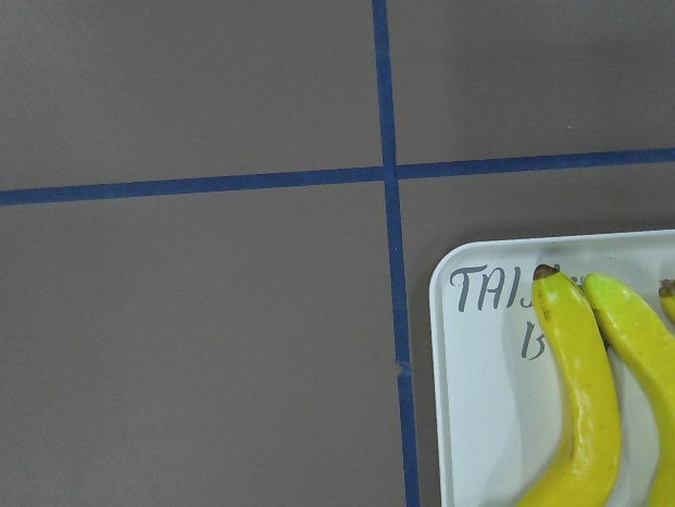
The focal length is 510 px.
- Looking at this photo, what's the depth of the surface at [242, 428]? Round it.
- 35 centimetres
- Looking at this photo, what's the depth of the surface at [225, 184]? Round it.
- 34 centimetres
- Looking at this photo, what's the depth of the surface at [538, 267]? Round it.
- 34 centimetres
- Looking at this photo, what's the depth of the surface at [547, 148]? Round it.
- 35 centimetres
- Looking at this photo, what's the depth of the surface at [667, 416]? Round it.
- 34 centimetres
- Looking at this photo, what's the depth of the surface at [623, 260]? Round it.
- 36 centimetres
- If you stretched a string from the surface at [242, 428] straight to the surface at [269, 118], how long would it be? Round it.
- 21 centimetres
- How far apart are the surface at [225, 184] and the surface at [547, 148] in real space, point to point? Round it.
- 22 centimetres
